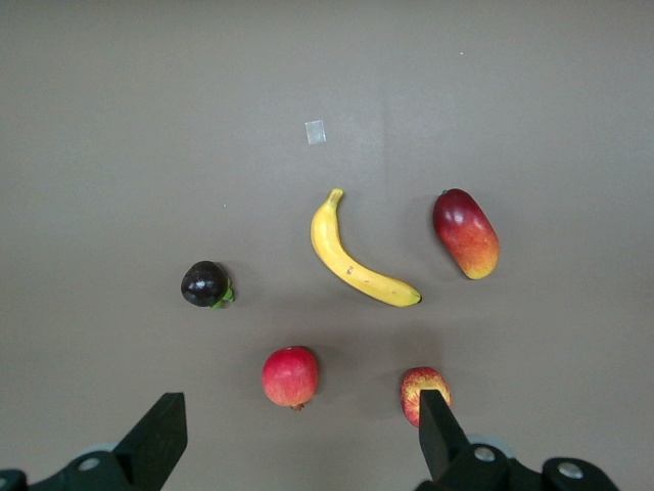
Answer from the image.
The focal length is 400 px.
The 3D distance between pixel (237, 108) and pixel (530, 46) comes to 392 mm.
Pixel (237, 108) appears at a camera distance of 540 mm.
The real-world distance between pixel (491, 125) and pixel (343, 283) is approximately 289 mm.
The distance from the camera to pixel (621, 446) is 560 mm.
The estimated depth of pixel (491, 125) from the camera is 520 mm.
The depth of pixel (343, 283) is 560 mm.
